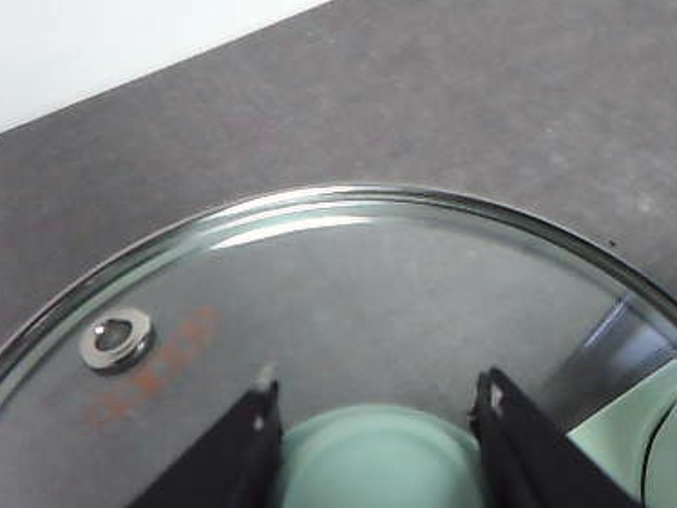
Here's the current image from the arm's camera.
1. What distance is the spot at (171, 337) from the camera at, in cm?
The camera sees the spot at (171, 337) at a depth of 15.4 centimeters.
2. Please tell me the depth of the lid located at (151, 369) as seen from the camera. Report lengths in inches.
In this image, the depth of the lid located at (151, 369) is roughly 6.0 inches.
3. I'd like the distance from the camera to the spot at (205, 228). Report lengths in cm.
The spot at (205, 228) sits 16.4 centimeters from the camera.
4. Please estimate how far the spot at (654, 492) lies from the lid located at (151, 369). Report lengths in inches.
The straight-line distance between the spot at (654, 492) and the lid located at (151, 369) is 10.9 inches.
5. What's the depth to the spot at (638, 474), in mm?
The depth of the spot at (638, 474) is 362 millimeters.
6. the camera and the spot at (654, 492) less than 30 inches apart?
Yes.
